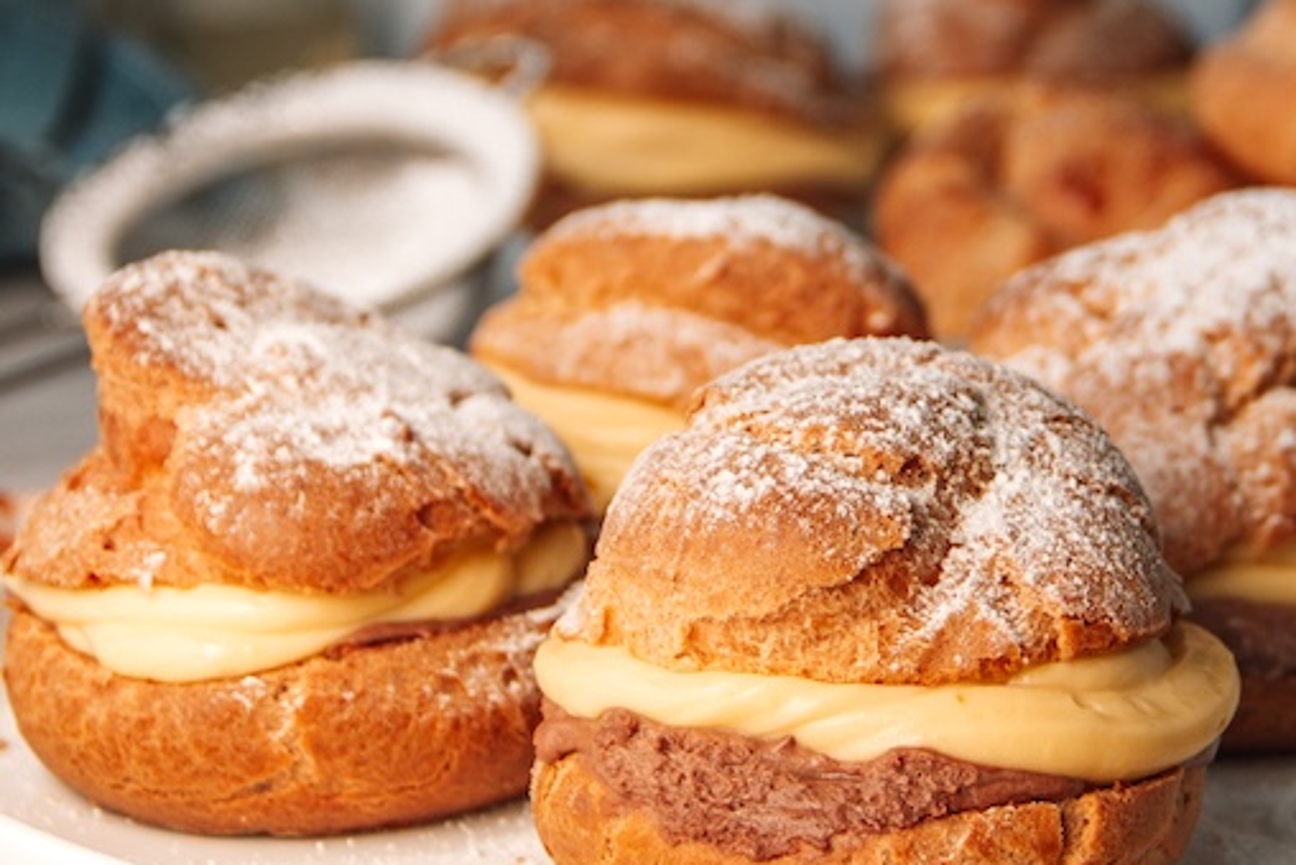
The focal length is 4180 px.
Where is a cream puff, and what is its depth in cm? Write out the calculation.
Pixel: (873, 664)
Edge pixels: (544, 720), (1182, 611)
Size in the image = sqrt((1182 - 544)^2 + (720 - 611)^2) = 647 px
True size ≈ 6.8 cm
Distance = focal length * true size / size in the image = 4180 * 6.8 / 647 = 43.9 cm
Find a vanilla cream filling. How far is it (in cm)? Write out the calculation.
Pixel: (937, 715)
Edge pixels: (544, 690), (1228, 715)
Size in the image = sqrt((1228 - 544)^2 + (715 - 690)^2) = 684 px
True size ≈ 7.2 cm
Distance = focal length * true size / size in the image = 4180 * 7.2 / 684 = 44.0 cm
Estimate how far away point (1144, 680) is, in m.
0.45
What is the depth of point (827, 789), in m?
0.44
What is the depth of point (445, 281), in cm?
67.6
